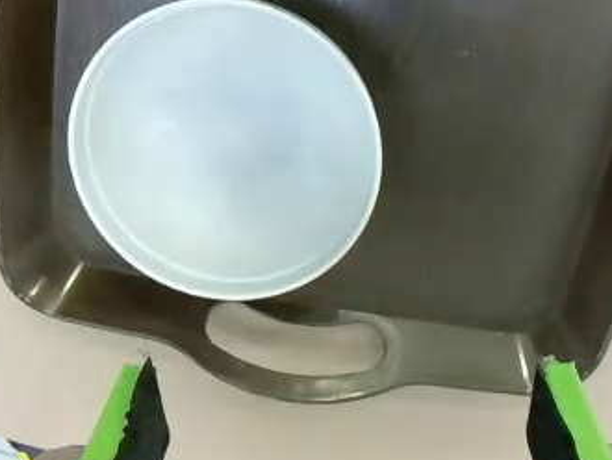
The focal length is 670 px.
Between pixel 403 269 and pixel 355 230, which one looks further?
pixel 403 269

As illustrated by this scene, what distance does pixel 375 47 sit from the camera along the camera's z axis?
0.263 m

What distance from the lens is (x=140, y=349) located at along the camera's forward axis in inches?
13.53

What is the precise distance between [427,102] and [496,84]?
1.18 inches

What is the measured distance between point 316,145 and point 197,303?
0.330 feet

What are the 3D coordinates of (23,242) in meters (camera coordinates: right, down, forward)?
(-0.134, 0.007, 0.300)

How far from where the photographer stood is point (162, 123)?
26.4 cm

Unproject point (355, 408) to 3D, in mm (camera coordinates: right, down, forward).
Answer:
(26, 96, 350)

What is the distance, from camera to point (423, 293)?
0.313 metres

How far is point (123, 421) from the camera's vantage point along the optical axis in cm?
11.9

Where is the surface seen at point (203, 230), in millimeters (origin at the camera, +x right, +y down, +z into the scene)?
(-42, 1, 271)

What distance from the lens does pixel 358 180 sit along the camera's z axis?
24.2 centimetres

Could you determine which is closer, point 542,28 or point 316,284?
point 542,28

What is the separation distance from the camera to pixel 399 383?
0.996 ft

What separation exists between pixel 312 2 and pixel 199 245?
0.107m

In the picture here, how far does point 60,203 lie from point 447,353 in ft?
0.649

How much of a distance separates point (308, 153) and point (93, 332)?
6.17 inches

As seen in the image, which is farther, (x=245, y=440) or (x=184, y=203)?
(x=245, y=440)

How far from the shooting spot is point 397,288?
1.025ft

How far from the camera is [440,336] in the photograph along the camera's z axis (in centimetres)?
31.8

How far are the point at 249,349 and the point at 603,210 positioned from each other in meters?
0.179
